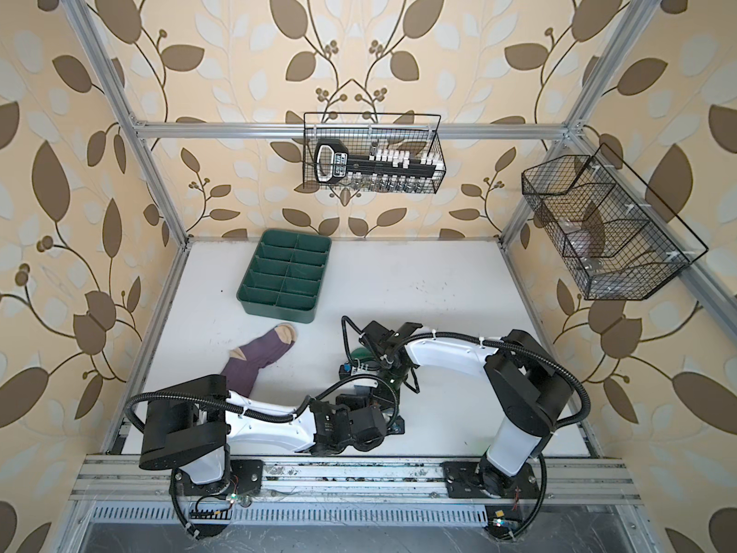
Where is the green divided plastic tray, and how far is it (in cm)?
(283, 276), 103.8 cm
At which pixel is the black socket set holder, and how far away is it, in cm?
(381, 169), 84.7 cm
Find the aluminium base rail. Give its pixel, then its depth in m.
(105, 493), 0.736 m
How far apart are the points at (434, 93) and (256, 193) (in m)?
0.592
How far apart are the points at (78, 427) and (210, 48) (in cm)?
91.9
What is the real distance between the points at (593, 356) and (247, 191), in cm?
108.3
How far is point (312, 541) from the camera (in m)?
0.684
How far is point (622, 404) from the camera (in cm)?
78.4
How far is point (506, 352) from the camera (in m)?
0.515
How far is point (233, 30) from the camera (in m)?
0.772
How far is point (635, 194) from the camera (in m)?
0.738
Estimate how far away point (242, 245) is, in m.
1.221
